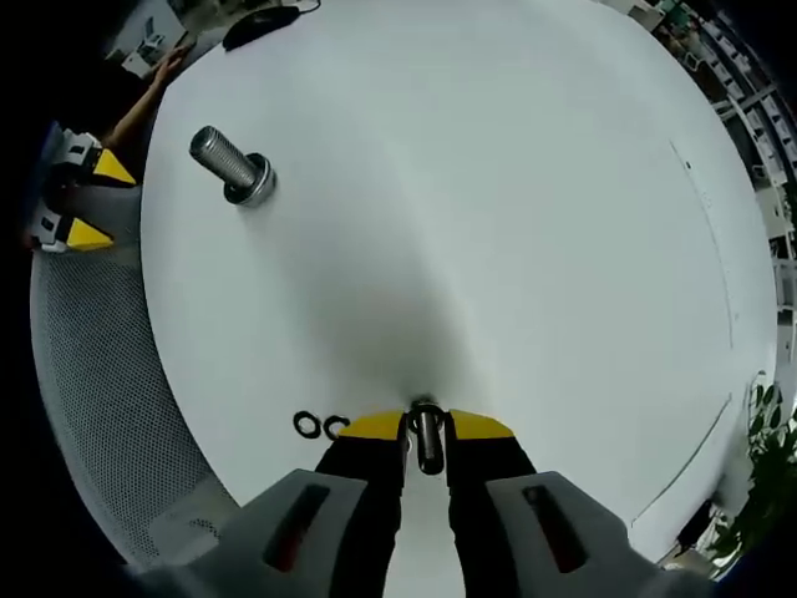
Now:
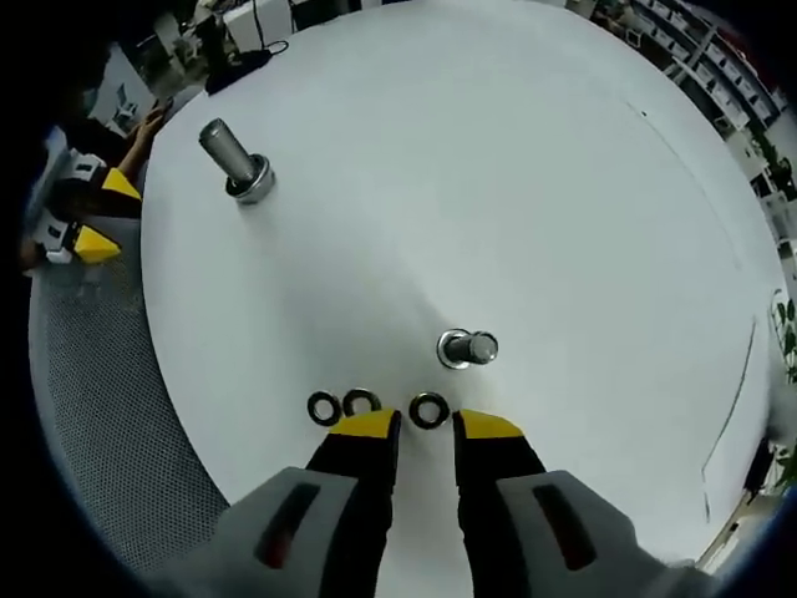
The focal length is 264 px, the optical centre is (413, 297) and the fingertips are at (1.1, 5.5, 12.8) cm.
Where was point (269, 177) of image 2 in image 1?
[270, 181]
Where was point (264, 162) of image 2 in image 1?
[265, 164]
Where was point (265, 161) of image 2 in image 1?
[266, 163]
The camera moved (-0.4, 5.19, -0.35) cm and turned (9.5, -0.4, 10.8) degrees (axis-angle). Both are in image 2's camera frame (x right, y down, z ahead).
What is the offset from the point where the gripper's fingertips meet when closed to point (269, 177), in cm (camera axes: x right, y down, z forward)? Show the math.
Match in image 1: (270, 181)
Lens distortion: too large to triangulate
Estimated depth ≈ 14.8 cm
Right of the camera ≈ -9.9 cm
Down from the camera ≈ -8.3 cm
From the fingertips = (right, down, depth) − fingertips = (-9.9, -8.3, 14.8) − (1.1, 5.5, 12.8) = (-11.0, -13.8, 2.0) cm
Is that point where the fingertips would close? no
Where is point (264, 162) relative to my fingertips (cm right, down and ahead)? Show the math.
Match in image 1: (265, 164)
Lens distortion: too large to triangulate
Estimated depth ≈ 14.1 cm
Right of the camera ≈ -10.2 cm
Down from the camera ≈ -9.2 cm
From the fingertips = (right, down, depth) − fingertips = (-10.2, -9.2, 14.1) − (1.1, 5.5, 12.8) = (-11.3, -14.7, 1.3) cm
Is that point where the fingertips would close? no
